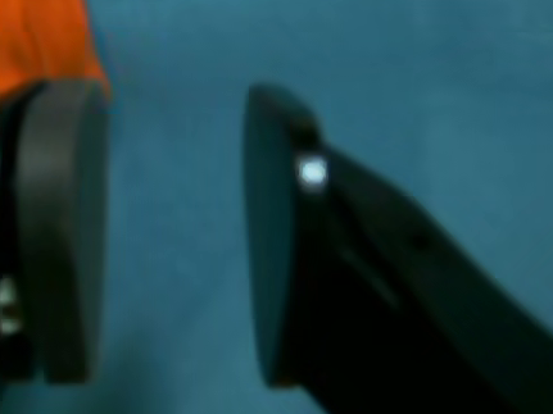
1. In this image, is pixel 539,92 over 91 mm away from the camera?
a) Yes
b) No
a
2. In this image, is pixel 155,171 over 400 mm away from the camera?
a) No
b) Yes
a
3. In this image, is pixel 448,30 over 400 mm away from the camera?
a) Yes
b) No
b
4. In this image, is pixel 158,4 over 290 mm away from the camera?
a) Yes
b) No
b
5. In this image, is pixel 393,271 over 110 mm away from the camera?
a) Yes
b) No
b
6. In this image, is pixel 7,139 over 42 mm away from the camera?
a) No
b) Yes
b
